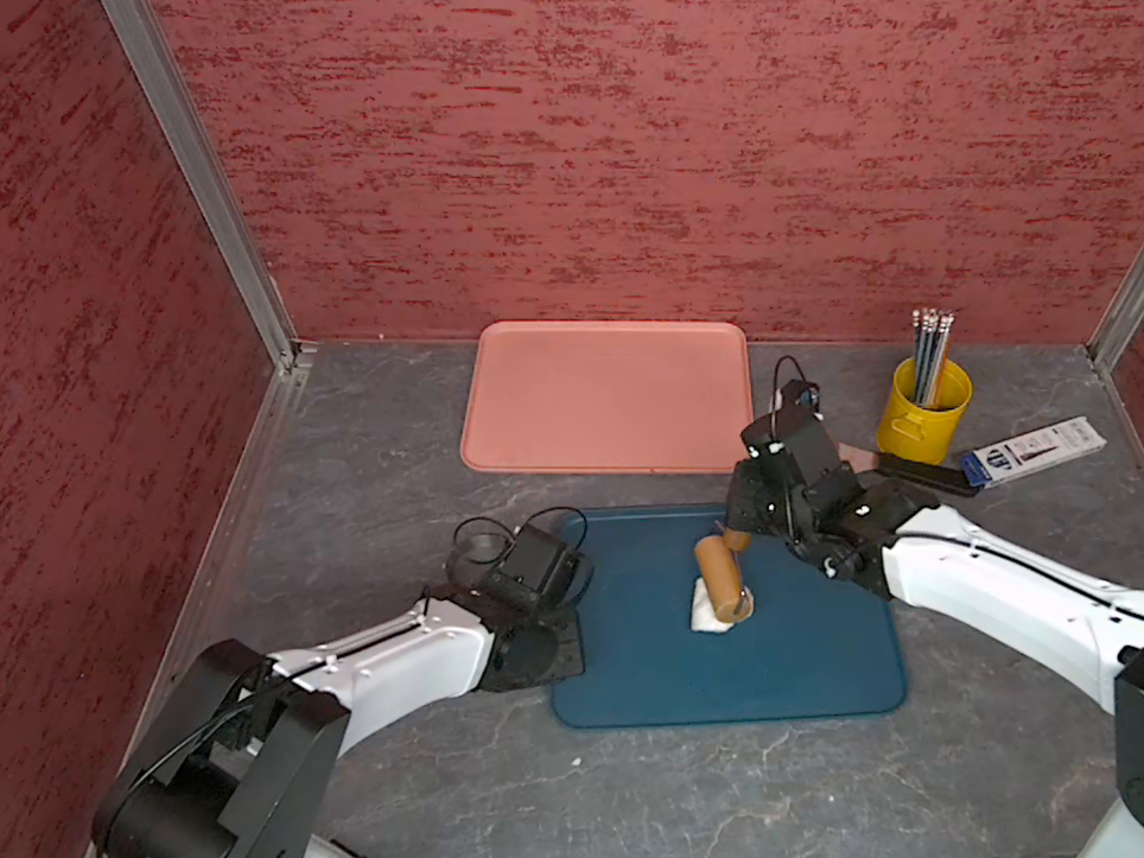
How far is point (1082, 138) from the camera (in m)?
1.017
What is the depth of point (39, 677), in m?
0.782
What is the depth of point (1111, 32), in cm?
91.4
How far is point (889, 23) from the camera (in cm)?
90.7
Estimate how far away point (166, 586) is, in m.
0.990
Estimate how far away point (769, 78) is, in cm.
95.1
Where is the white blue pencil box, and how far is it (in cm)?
(998, 461), 109.5 cm
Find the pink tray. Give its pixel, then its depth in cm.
(559, 395), 117.6 cm
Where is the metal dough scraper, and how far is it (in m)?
(898, 468), 1.078 m
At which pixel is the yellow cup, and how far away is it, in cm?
(909, 430), 104.2 cm
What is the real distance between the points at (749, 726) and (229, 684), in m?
0.564
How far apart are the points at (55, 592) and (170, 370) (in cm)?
29.3
